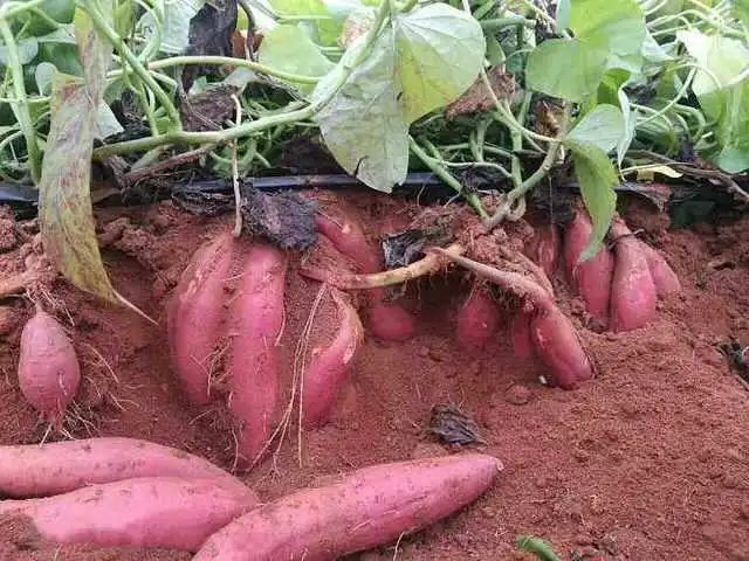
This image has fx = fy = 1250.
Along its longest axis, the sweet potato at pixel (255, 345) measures 6.8 inches.
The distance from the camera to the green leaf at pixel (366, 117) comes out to 38.5 inches.
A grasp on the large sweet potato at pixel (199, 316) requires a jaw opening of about 1.8 inches.
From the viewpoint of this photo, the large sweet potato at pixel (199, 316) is 39.1 inches away.
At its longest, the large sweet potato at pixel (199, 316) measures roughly 5.1 inches.
